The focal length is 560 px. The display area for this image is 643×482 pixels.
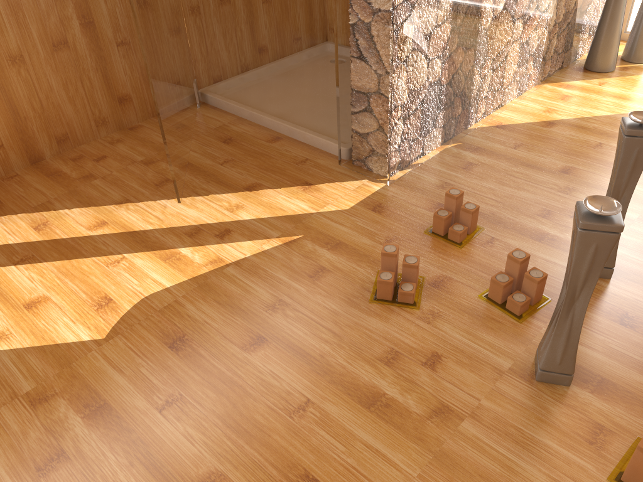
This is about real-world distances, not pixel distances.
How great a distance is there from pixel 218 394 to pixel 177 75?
1.37 m

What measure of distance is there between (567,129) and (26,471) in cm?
224

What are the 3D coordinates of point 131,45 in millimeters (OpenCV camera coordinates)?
(-831, -855, 2435)

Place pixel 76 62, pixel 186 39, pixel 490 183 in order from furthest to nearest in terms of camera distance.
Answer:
pixel 186 39 → pixel 76 62 → pixel 490 183

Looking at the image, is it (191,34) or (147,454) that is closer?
(147,454)

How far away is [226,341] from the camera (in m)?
1.47

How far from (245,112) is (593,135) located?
4.93 feet

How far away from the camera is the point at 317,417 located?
1264 mm

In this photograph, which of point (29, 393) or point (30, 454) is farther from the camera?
point (29, 393)

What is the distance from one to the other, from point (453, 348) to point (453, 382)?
0.11 metres

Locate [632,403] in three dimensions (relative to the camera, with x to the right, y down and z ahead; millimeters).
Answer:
(701, 365, 1254)

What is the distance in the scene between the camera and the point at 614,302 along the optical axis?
1511 mm

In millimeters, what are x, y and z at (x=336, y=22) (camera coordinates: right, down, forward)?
(49, -731, 1865)

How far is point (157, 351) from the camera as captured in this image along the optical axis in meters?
1.45

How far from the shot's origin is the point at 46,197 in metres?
2.10

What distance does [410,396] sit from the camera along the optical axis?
1.30m

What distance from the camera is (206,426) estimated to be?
1.26m

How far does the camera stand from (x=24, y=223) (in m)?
1.97

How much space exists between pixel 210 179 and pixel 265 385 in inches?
40.8

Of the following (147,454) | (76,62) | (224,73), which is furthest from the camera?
(224,73)

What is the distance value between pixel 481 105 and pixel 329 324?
1.33 meters

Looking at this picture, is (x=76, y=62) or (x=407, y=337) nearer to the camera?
(x=407, y=337)

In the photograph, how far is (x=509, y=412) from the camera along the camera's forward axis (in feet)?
4.10
